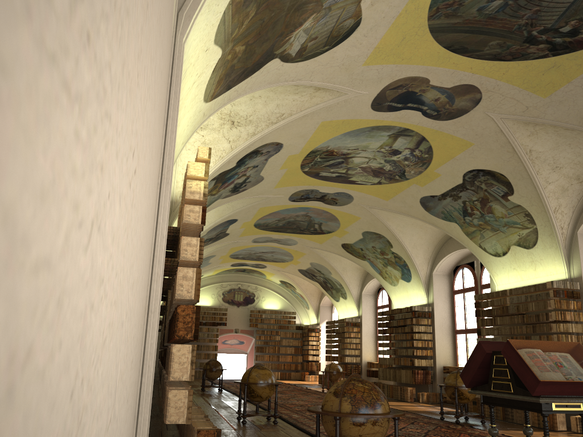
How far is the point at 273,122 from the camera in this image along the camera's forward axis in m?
11.4

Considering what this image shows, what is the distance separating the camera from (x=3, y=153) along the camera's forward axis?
313mm

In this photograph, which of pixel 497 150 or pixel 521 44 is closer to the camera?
pixel 521 44

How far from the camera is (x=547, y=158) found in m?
13.0

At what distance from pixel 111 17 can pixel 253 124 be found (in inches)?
425

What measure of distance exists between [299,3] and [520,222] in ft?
36.2

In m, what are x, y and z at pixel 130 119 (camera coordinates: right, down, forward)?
(-0.36, -0.25, 1.14)

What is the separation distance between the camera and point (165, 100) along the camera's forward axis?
394cm

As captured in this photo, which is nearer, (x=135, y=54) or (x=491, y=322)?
(x=135, y=54)

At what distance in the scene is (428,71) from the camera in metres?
10.5

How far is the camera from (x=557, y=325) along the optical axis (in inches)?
524

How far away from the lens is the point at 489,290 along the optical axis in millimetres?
19151

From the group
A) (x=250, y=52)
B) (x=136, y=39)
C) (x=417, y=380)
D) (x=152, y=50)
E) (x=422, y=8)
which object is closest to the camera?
(x=136, y=39)

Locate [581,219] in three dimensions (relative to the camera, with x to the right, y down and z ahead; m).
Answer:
(8.07, -0.24, 14.05)

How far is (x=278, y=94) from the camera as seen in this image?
1060 cm

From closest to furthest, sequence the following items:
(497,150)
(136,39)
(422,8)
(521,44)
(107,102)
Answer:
(107,102)
(136,39)
(422,8)
(521,44)
(497,150)

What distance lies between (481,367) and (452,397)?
684 cm

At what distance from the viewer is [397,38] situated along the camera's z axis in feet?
30.0

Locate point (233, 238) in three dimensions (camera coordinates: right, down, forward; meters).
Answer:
(-2.82, 0.46, 24.40)

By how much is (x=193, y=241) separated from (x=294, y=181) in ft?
32.0

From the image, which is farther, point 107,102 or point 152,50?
point 152,50

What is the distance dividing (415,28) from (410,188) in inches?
328

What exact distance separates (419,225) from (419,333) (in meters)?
5.11
